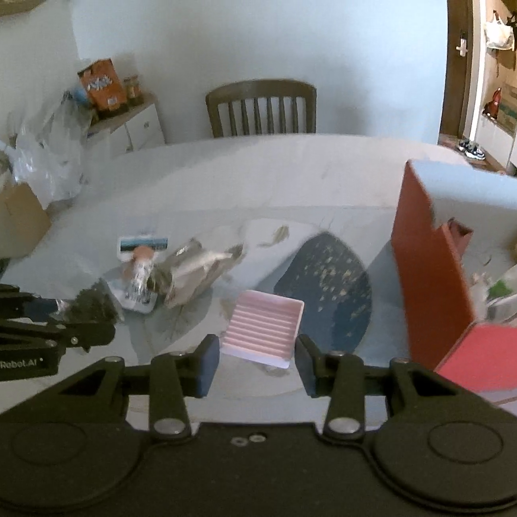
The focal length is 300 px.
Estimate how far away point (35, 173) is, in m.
0.412
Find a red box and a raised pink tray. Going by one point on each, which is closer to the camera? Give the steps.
Red box: at (436, 286), depth ≈ 19.2 cm
Raised pink tray: at (265, 324), depth ≈ 14.3 cm
Compare the depths: 14.3 < 19.2
Closer: raised pink tray
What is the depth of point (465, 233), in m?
0.263
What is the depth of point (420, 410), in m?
0.057
